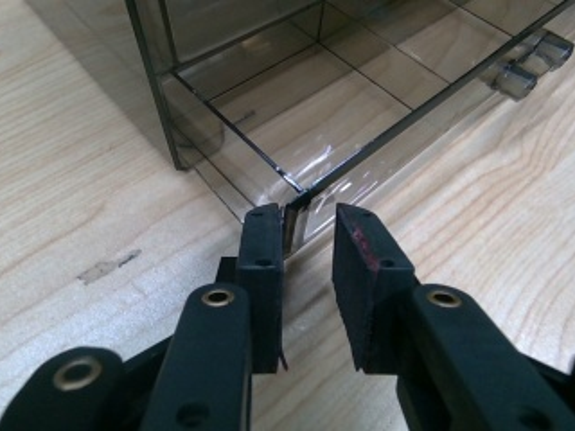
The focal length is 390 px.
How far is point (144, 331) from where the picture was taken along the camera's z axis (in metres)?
0.141

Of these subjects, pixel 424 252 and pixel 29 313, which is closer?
pixel 29 313

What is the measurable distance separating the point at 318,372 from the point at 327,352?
0.010 metres

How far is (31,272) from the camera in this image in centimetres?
15.0

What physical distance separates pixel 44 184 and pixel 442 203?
18.9 centimetres

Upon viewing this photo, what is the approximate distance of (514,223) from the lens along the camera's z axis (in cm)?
20.0

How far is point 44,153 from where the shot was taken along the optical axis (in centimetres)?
17.6

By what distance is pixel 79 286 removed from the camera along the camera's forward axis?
149 mm

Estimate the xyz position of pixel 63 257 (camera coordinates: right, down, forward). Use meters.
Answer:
(-0.091, 0.017, 0.154)

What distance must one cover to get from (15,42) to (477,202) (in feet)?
0.858

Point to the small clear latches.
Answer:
(529, 69)

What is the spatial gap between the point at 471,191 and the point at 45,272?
201mm

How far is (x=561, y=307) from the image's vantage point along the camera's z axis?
18.2 cm

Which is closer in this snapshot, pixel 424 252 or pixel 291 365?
pixel 291 365

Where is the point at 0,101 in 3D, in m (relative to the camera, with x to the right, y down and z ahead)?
(-0.143, -0.057, 0.186)

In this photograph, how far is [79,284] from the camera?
14.9cm

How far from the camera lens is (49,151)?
177 mm
